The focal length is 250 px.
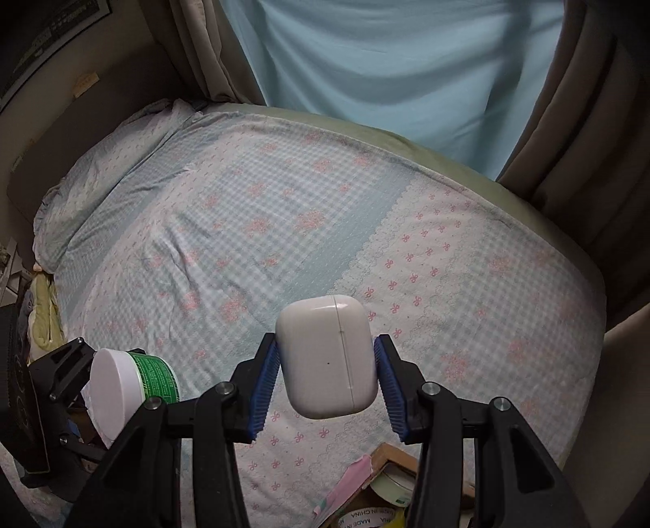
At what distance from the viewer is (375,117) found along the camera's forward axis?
0.754m

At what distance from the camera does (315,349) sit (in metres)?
0.104

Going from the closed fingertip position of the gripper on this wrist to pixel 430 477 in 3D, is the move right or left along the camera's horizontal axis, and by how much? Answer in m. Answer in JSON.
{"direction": "right", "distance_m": 0.025}

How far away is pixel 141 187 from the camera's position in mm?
629

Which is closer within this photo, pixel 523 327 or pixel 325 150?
pixel 523 327

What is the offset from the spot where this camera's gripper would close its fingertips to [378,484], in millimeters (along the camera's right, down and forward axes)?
(64, 214, 91)

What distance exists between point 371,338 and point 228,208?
49.8 cm

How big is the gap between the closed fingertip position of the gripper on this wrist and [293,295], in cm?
28.4

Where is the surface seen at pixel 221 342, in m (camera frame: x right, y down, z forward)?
(-0.176, 0.109, 0.387)

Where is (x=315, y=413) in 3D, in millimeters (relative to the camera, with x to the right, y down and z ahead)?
(-5, 61, 101)

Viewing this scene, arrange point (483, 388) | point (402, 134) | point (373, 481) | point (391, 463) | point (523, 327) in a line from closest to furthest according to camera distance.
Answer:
point (391, 463) → point (373, 481) → point (483, 388) → point (523, 327) → point (402, 134)

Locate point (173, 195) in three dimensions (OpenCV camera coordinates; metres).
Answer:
(-0.418, -0.227, 0.569)

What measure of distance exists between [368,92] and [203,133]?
1.950ft

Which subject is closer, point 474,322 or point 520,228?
point 474,322

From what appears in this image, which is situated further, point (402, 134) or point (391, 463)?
point (402, 134)

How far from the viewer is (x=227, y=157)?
1.963ft

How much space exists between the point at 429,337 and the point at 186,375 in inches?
16.14

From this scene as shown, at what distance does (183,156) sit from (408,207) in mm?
715

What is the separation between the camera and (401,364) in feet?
0.307

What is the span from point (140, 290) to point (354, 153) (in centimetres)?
58.6

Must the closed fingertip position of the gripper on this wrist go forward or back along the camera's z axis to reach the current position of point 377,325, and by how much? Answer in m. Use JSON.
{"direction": "forward", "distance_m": 0.239}

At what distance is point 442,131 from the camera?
649 millimetres

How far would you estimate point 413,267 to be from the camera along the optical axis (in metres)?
0.398

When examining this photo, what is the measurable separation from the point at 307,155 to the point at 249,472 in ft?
2.151

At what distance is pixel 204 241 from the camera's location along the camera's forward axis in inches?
18.93

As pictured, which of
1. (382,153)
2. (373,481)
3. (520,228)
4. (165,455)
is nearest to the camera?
(165,455)

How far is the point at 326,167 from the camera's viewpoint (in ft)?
1.717
